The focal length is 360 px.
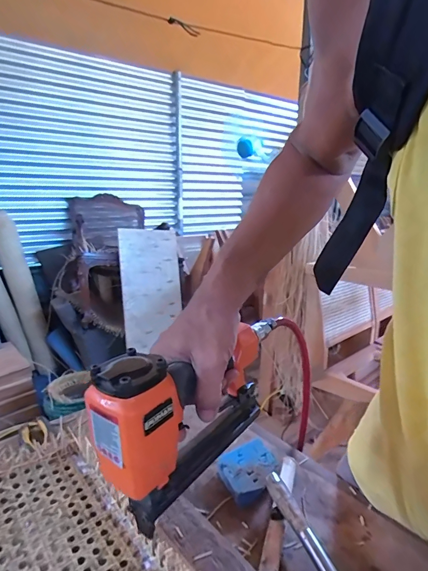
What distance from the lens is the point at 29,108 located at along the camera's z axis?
6.940 ft

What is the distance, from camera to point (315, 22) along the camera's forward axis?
0.773 feet

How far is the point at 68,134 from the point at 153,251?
101.8 centimetres

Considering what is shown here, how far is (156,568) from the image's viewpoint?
0.320m

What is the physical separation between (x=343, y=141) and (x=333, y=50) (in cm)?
9.6

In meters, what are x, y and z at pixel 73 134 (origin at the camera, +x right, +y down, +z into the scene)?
(-0.946, -1.020, 2.417)

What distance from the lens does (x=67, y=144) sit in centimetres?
243.9

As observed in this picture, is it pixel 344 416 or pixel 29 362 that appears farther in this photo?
pixel 29 362

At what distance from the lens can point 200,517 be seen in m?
0.403

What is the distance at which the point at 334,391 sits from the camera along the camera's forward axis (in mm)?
1451

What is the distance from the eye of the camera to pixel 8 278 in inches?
83.20

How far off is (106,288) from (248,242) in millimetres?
1862

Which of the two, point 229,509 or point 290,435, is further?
point 290,435

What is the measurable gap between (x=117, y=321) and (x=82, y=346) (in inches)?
9.69

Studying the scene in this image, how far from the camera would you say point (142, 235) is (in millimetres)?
2130

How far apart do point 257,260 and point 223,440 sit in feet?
0.672

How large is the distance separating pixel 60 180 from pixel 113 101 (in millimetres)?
694

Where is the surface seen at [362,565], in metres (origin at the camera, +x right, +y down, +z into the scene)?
(0.180, 0.338, 0.433)

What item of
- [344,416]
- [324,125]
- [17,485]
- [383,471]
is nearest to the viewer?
[324,125]

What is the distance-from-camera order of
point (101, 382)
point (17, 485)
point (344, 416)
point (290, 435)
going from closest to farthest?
point (101, 382) < point (17, 485) < point (344, 416) < point (290, 435)

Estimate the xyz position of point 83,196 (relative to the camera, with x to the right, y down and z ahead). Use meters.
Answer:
(-0.944, -0.641, 2.582)

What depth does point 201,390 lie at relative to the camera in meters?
0.330

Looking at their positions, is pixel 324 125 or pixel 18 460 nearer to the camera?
pixel 324 125
